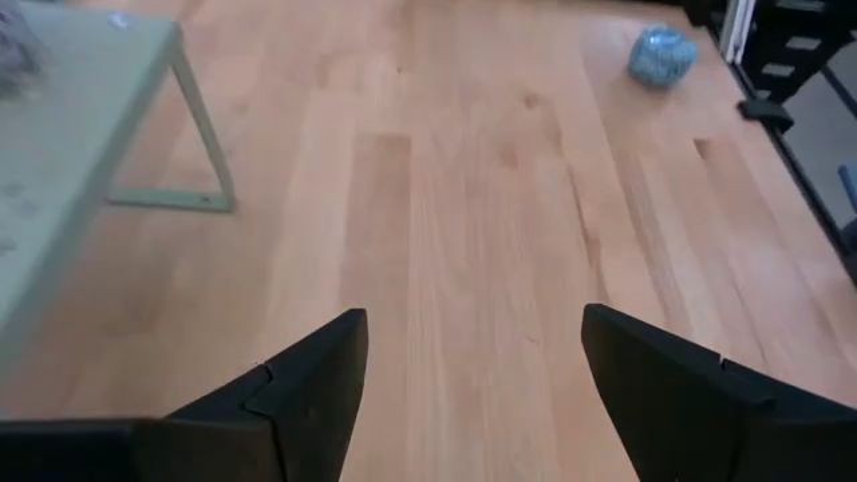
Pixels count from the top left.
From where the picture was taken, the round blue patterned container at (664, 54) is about 0.441 m away.
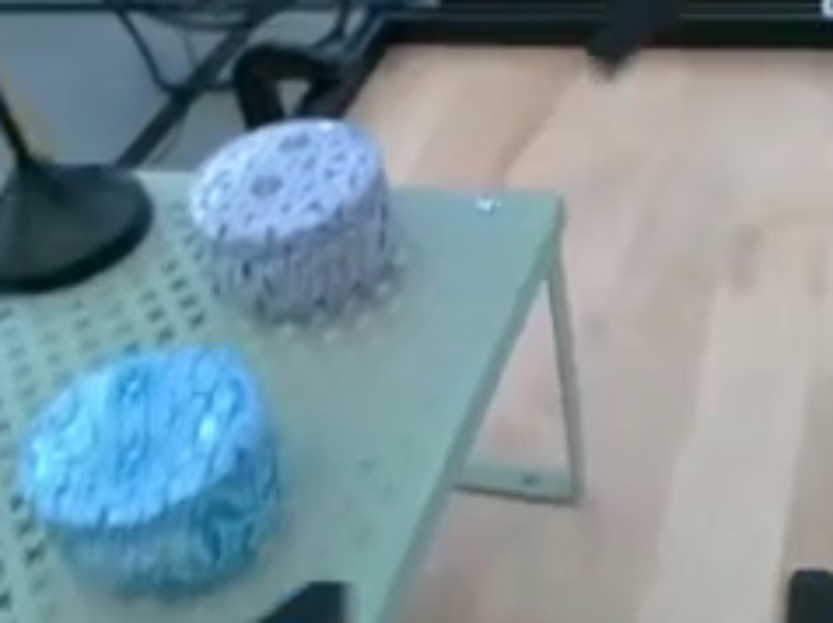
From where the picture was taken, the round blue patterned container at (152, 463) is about 0.263 m away.
